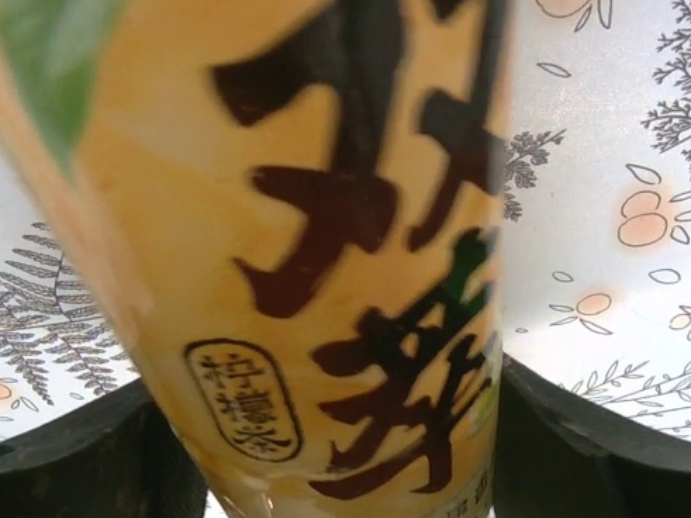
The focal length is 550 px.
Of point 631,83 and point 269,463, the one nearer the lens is point 269,463.
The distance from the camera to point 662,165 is 11.6 centimetres.
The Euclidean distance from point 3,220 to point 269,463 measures 8.9 centimetres.
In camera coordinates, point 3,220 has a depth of 12.2 centimetres.
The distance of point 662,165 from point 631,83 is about 2.2 centimetres.
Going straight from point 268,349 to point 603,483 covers 4.4 centimetres.
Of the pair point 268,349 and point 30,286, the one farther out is point 30,286.
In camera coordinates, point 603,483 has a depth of 6.7 centimetres.
